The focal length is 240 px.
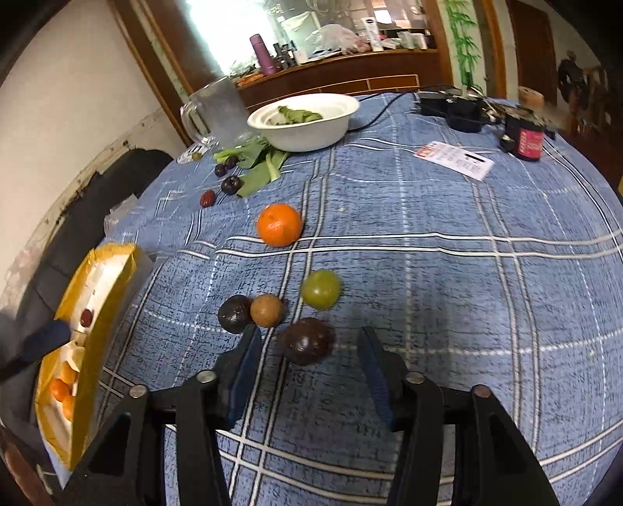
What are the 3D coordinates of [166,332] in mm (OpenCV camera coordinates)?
(-124, 56, 179)

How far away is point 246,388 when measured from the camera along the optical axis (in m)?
0.08

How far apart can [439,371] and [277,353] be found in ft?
0.32

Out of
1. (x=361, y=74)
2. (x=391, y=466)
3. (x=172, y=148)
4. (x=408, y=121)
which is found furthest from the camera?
(x=172, y=148)

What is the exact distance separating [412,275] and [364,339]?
0.06 metres

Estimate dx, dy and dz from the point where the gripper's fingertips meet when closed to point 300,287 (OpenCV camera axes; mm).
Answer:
(-6, -24, 38)

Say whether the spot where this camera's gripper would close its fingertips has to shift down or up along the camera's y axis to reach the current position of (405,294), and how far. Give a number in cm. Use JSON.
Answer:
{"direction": "up", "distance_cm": 2.1}

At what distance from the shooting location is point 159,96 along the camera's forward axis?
946 millimetres

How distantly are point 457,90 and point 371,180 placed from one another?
221mm

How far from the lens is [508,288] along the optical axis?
0.11 meters

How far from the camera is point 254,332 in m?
0.11

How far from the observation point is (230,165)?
344mm

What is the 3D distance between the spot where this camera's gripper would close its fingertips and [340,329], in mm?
21

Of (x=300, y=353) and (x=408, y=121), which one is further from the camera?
(x=408, y=121)

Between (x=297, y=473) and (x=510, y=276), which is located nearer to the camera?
(x=297, y=473)

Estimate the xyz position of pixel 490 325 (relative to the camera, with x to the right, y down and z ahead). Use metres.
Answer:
(0.106, 0.033, 0.106)

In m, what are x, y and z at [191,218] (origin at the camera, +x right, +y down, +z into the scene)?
(-0.151, -0.065, 0.280)

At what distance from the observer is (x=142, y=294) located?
192 mm

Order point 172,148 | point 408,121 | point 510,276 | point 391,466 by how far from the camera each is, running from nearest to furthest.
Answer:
point 391,466 < point 510,276 < point 408,121 < point 172,148

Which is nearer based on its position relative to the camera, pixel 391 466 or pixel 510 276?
pixel 391 466

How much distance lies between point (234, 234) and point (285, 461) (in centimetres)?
19.3

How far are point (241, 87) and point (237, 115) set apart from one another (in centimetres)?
75.1

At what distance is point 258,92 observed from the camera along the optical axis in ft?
2.76

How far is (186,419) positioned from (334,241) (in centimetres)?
15.4

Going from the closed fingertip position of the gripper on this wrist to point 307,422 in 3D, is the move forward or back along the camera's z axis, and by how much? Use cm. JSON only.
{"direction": "back", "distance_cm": 1.9}

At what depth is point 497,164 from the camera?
180 millimetres

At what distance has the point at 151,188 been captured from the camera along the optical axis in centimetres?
46.4
